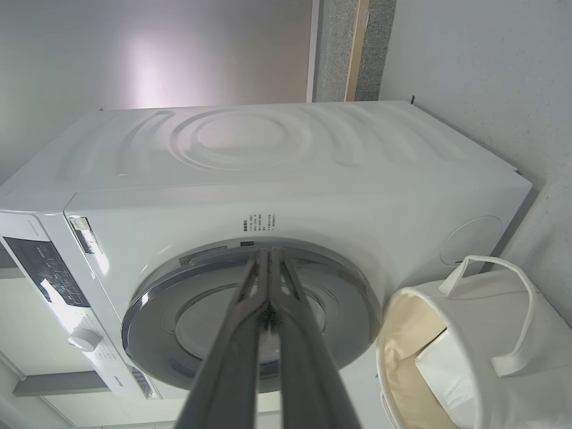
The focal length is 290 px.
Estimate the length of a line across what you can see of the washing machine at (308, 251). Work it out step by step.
Real size ≈ 79.5 cm
Opposite edges: (15, 260), (494, 246)
Apparent size = √((494 − 15)² + (260 − 246)²) = 479 px
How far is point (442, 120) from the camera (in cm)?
67.7
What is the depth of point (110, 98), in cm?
113.8
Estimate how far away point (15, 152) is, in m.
1.199
